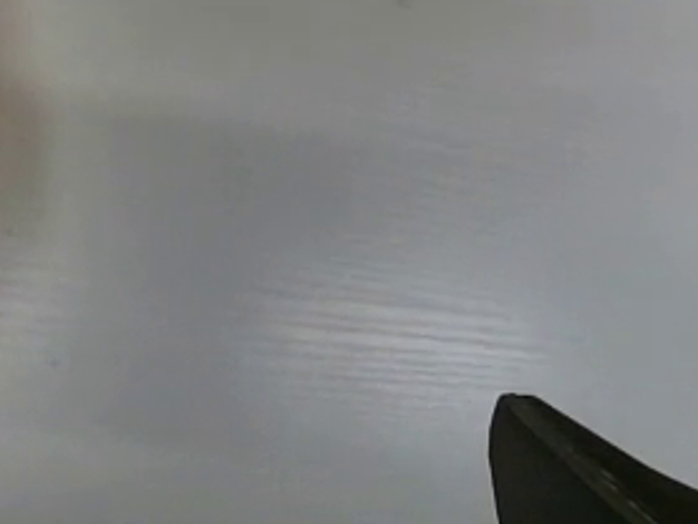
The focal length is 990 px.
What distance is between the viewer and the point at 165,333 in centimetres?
25.8

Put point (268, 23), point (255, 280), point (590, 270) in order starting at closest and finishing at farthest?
point (268, 23), point (255, 280), point (590, 270)

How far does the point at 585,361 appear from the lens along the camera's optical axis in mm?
299

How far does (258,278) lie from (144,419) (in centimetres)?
5.0

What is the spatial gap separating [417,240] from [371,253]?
0.01m

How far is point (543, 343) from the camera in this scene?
29.2cm

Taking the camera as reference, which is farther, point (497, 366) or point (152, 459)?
point (497, 366)

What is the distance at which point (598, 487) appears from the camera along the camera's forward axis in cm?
10.3

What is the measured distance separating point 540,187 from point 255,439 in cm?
10.5

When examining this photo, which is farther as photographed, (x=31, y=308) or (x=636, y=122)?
(x=636, y=122)

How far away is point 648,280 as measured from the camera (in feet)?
0.97

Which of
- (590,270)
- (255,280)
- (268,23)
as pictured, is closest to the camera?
(268,23)

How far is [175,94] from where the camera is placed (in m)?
0.24

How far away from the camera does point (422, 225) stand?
26.8 cm

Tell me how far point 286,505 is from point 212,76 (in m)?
0.13

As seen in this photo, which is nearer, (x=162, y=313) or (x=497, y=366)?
(x=162, y=313)

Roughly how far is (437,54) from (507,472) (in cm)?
14.0

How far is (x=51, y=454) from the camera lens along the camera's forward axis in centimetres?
26.2

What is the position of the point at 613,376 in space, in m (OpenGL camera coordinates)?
(0.079, -0.035, -0.303)

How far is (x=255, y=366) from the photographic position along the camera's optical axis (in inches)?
10.59

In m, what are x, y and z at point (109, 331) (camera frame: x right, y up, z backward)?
(-0.062, -0.018, -0.254)

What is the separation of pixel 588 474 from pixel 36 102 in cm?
16.8

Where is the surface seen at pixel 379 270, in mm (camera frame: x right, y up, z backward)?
(8, -3, -269)
